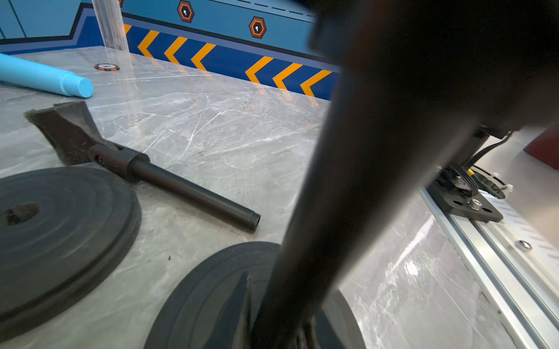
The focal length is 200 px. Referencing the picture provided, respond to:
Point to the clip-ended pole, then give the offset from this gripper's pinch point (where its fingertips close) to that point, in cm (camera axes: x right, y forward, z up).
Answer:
(187, 188), offset (-7.1, 6.5, 3.7)

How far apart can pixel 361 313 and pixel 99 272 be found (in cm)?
16.4

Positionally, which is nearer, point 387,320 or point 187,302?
point 187,302

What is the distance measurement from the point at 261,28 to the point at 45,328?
0.597 meters

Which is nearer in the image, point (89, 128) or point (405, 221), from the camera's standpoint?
point (89, 128)

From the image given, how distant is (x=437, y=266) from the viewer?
170 millimetres

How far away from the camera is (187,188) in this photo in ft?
0.526

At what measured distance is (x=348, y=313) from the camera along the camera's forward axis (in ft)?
0.405

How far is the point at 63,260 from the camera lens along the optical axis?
0.345 feet

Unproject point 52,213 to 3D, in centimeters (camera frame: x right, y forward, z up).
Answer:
(-13.6, 12.0, -2.5)

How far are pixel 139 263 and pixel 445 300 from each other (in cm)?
22.1

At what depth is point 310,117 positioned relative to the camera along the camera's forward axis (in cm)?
38.4

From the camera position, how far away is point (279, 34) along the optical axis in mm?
511

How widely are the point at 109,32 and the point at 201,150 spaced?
59.8cm

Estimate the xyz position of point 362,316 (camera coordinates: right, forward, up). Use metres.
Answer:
(0.058, 0.129, -0.090)

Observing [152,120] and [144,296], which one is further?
[152,120]

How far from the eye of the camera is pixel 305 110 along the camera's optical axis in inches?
16.15

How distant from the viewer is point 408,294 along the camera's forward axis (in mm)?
146
